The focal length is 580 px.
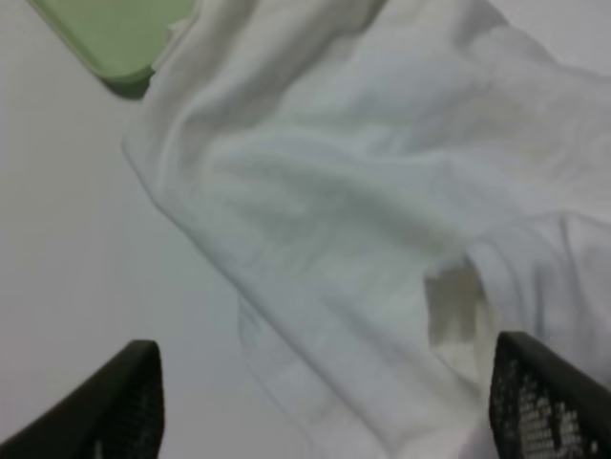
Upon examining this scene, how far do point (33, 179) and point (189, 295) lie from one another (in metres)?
0.127

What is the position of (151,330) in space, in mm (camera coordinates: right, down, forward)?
(-79, 51, 296)

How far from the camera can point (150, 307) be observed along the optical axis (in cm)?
29.9

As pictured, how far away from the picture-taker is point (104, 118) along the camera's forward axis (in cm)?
33.5

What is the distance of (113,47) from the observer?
0.344 metres

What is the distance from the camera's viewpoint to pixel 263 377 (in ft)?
0.867

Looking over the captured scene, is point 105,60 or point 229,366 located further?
point 105,60

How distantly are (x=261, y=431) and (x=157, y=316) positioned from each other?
0.081m

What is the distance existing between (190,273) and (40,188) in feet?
0.371

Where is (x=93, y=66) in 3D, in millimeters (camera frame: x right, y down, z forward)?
(-123, -94, 339)

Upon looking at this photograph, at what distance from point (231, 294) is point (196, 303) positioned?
0.066ft

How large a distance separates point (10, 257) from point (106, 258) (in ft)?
0.213

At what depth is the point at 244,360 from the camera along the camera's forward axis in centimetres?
27.1

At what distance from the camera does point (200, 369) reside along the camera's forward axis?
28.2 cm

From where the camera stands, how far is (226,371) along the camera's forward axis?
0.276 meters

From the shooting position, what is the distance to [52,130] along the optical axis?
1.129 ft

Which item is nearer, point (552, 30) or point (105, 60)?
point (552, 30)

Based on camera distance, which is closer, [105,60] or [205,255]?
[205,255]

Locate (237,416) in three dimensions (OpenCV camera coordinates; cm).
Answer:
(-3.2, 8.6, 26.9)

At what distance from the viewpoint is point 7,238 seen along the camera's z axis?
33.8cm

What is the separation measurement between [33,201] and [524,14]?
0.278 m
